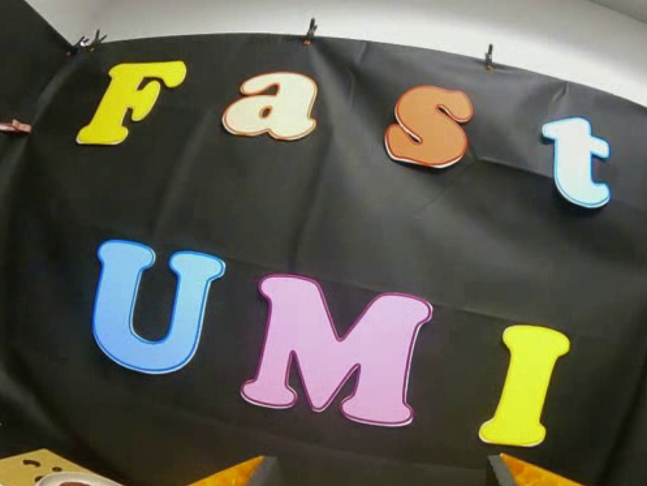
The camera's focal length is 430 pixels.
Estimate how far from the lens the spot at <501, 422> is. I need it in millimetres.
about 754 millimetres
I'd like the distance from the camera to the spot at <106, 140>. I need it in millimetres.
about 1048 millimetres
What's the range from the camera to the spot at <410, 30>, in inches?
about 46.0 inches
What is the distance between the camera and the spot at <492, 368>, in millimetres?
about 787 millimetres
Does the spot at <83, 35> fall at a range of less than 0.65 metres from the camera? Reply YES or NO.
NO
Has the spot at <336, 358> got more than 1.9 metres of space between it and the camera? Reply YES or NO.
NO
